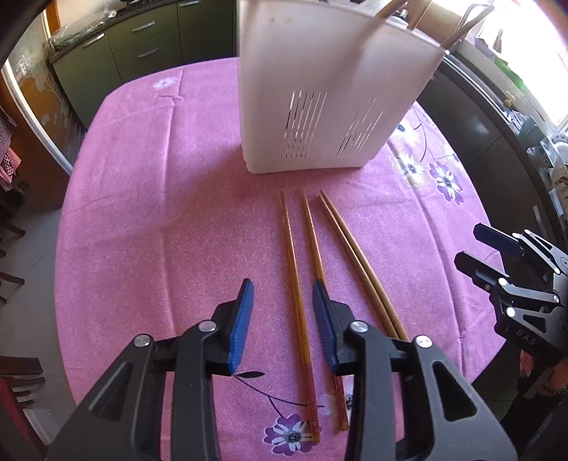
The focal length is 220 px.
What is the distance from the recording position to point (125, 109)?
22.7 centimetres

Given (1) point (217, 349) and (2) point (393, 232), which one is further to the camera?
(2) point (393, 232)

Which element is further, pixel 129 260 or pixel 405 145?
pixel 405 145

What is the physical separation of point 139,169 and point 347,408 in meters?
0.304

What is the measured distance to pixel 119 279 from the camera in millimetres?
150

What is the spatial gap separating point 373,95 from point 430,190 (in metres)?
0.167

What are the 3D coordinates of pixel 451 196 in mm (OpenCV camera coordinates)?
(234, -50, 232)

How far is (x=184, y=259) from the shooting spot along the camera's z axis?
0.165 metres

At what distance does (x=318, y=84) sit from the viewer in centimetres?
11.2

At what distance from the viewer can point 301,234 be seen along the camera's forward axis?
18.5cm

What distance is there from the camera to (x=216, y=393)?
12.8cm

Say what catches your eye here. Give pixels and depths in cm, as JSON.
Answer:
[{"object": "white slotted utensil holder", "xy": [330, 96], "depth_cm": 12.2}, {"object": "pink tablecloth", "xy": [160, 213], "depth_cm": 17.6}]

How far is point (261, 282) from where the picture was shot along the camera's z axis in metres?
0.166

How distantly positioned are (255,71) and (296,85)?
27 mm

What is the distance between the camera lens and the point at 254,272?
0.168 meters

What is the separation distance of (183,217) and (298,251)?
0.104m

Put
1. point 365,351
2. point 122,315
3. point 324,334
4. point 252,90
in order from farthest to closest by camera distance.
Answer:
point 122,315, point 252,90, point 324,334, point 365,351

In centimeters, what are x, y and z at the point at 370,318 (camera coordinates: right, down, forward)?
(7.5, 7.3, 16.4)
